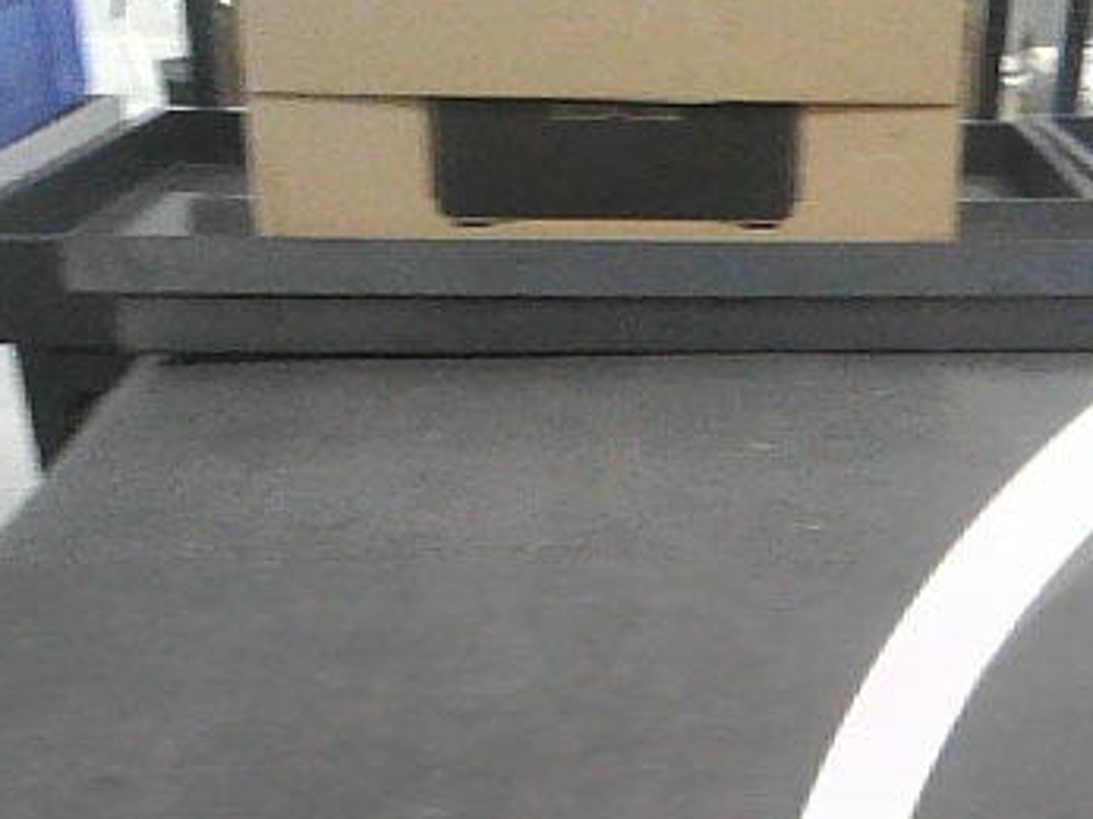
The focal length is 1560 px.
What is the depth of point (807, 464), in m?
0.901
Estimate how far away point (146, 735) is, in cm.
63.8
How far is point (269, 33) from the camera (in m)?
0.977
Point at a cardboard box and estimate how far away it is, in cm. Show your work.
Position in the image: (439, 99)
Edges: (253, 99), (955, 99)
Apparent span = 955 − 253 = 702 px
Real span ≈ 44.5 cm
Depth = focal length × real span ÷ apparent span = 1560 × 44.5 ÷ 702 = 98.9 cm
